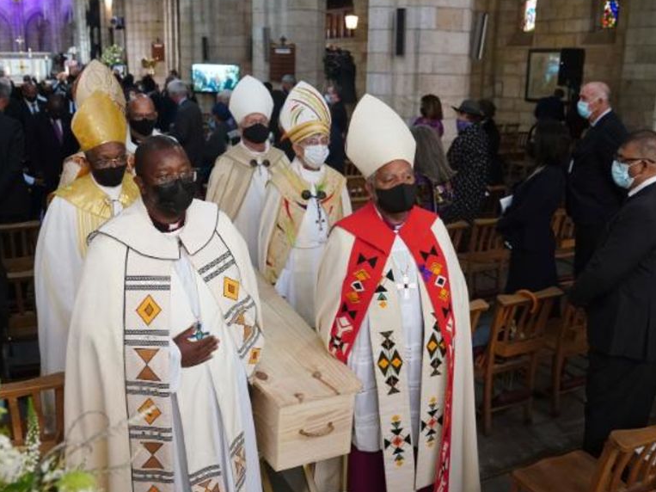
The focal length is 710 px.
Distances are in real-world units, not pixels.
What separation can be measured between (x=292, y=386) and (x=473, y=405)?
1031 millimetres

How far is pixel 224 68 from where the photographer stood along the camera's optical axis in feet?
51.7

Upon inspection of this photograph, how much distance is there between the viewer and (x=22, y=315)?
4849 mm

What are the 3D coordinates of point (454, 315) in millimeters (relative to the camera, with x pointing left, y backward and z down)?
(-582, -3273, 319)

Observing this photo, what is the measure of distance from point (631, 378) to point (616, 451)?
1.06 meters

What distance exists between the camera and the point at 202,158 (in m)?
9.35

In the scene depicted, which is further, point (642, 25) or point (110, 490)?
point (642, 25)

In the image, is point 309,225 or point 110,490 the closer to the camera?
point 110,490

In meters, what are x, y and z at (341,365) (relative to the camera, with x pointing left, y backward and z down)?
(-0.06, -3.04, 0.51)

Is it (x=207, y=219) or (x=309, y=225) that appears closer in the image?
(x=207, y=219)

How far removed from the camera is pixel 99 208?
12.1ft

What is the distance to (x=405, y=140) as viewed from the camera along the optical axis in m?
3.26

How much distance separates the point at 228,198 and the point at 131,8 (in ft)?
78.6

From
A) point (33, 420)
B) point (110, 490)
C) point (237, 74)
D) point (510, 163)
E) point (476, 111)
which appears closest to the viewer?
point (33, 420)

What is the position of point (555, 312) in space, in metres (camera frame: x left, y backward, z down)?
(-1.74, -5.45, 0.51)

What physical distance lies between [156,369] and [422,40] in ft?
24.4

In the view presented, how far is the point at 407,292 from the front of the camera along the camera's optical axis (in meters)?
3.20

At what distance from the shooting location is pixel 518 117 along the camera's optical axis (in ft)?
55.7

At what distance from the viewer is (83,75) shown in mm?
4789

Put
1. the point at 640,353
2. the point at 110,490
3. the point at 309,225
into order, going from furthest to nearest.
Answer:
1. the point at 309,225
2. the point at 640,353
3. the point at 110,490

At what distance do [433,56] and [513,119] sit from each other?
8423 millimetres

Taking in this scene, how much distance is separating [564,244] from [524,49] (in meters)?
10.9

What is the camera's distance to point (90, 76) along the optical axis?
4.79 m
